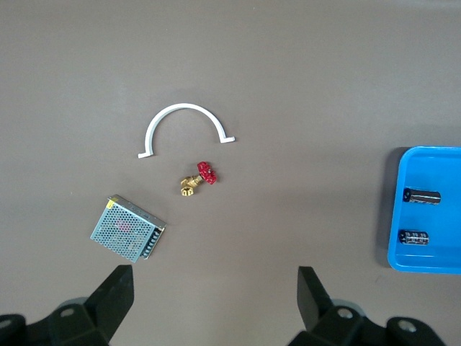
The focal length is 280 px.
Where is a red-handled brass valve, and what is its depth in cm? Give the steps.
Position in the image: (207, 174)
Opposite edges: (181, 186), (212, 170)
Size in pixels = √((212 − 181)² + (186 − 170)²) = 35 px
Actual size ≈ 7.3 cm
Distance = focal length × actual size / size in pixels = 280 × 7.3 / 35 = 58.4 cm
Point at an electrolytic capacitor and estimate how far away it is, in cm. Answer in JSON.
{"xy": [418, 196], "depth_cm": 55.6}
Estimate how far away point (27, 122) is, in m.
0.59
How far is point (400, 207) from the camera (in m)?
0.56
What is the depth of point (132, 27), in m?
0.55
